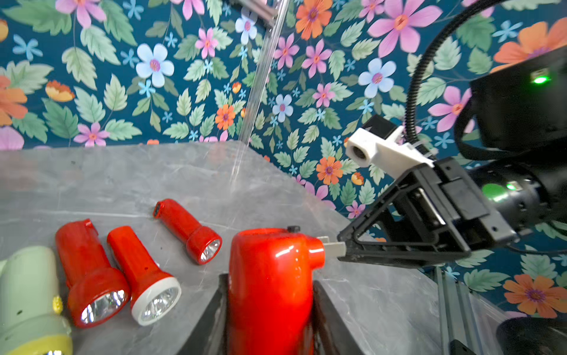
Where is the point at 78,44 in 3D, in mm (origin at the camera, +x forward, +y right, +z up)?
(373, -368, 238)

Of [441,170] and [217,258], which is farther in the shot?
[217,258]

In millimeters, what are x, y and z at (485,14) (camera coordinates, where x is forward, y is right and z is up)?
(398, 426, 309)

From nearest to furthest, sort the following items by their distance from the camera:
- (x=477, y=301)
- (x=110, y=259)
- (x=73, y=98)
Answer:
(x=110, y=259) < (x=73, y=98) < (x=477, y=301)

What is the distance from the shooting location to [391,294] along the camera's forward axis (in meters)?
0.388

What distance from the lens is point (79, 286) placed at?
188 mm

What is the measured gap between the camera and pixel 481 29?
40.4cm

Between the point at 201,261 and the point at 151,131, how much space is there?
1.379 feet

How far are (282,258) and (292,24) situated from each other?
76.5 cm

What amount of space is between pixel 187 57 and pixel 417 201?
59.1cm

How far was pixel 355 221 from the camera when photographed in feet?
0.548

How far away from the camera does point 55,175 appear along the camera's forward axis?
336mm

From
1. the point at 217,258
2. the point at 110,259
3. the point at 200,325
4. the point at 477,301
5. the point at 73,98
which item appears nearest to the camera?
the point at 200,325

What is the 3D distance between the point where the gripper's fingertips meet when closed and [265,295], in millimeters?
34

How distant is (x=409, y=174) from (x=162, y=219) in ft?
1.090

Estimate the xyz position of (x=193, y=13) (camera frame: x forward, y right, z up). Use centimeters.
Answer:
(48.1, -19.6, 37.6)

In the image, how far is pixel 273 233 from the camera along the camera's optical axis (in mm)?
82

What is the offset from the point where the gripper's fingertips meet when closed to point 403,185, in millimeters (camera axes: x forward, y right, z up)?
(63, 103, 45)

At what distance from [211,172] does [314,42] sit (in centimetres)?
48.6

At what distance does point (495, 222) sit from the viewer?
0.127m

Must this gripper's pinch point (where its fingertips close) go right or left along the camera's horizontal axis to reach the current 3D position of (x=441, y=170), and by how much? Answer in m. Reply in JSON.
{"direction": "right", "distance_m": 0.125}

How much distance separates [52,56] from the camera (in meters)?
0.357

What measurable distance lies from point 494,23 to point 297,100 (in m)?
0.459

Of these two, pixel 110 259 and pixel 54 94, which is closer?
pixel 110 259

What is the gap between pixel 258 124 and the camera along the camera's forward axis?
0.796 metres

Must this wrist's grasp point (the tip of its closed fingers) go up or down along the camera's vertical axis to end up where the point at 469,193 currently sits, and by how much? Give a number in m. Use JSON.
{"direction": "up", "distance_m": 0.041}

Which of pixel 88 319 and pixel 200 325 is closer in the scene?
pixel 200 325
